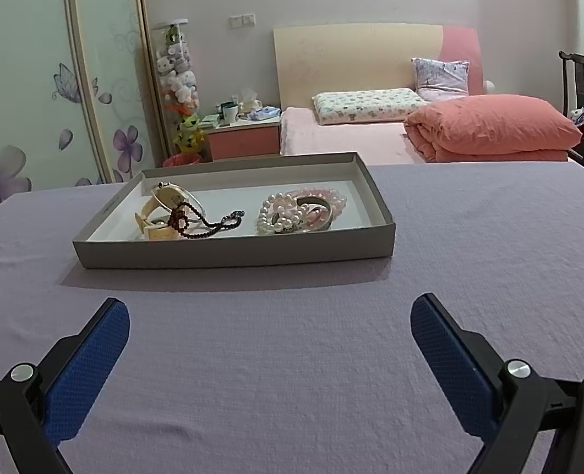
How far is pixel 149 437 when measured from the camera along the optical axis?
17.0cm

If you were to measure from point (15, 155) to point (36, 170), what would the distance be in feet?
0.434

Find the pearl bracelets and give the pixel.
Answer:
[298,210]

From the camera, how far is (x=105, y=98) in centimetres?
149.7

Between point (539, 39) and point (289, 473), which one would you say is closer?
point (289, 473)

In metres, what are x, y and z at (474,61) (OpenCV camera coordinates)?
(1.328, -1.202, 1.928)

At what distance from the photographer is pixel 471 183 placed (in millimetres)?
427

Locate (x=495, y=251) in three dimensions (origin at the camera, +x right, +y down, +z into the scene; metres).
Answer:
(0.204, 0.019, 0.297)

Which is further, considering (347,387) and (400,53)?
(400,53)

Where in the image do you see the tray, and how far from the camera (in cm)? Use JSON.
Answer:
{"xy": [216, 254], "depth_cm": 30.7}

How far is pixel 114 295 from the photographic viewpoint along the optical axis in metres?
0.288

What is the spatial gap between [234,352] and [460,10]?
263.2 cm

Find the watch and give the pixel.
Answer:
[161,210]

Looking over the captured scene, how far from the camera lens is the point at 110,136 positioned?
62.22 inches

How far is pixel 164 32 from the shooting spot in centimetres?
183.2

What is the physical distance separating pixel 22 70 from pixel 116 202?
1.099m

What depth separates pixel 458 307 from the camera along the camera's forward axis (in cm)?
24.5

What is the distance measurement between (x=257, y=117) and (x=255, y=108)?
0.387 ft

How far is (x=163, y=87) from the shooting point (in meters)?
1.948

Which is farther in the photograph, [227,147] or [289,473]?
[227,147]
